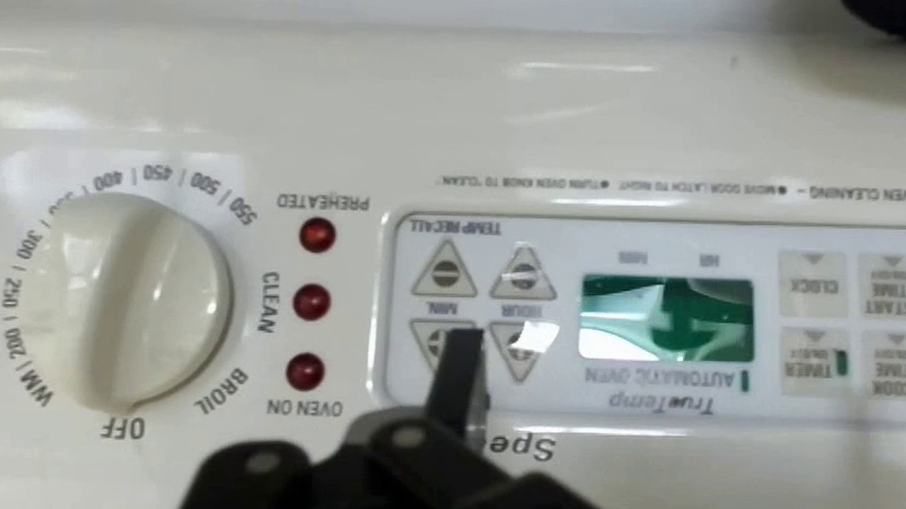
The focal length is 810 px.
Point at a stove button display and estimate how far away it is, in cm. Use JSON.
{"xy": [668, 260], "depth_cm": 20.8}
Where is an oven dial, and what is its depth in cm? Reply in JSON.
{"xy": [131, 297], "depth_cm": 19.2}
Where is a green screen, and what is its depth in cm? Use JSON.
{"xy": [668, 317], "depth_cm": 20.6}
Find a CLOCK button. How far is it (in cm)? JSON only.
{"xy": [812, 283], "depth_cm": 20.7}
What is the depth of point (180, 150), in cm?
21.4
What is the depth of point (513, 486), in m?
0.10
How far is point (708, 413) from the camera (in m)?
0.20
